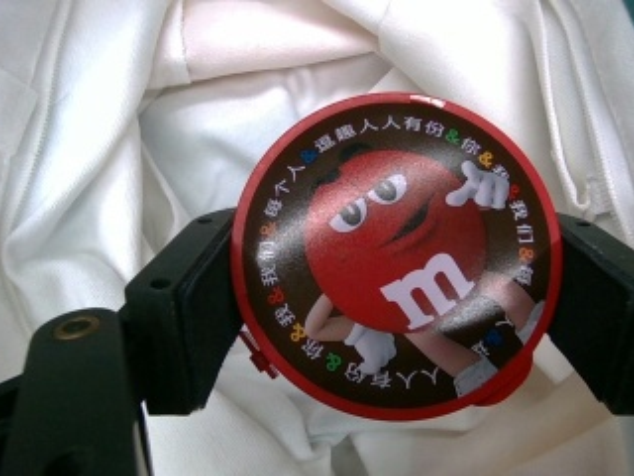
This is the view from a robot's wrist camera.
Would you mind estimating how wide the round red candy tin is (cm)? Answer in JSON.
Answer:
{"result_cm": 5.7}
Need to know the nearer one: the white bag or the round red candy tin. Answer in JSON.
Answer:
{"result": "round red candy tin"}
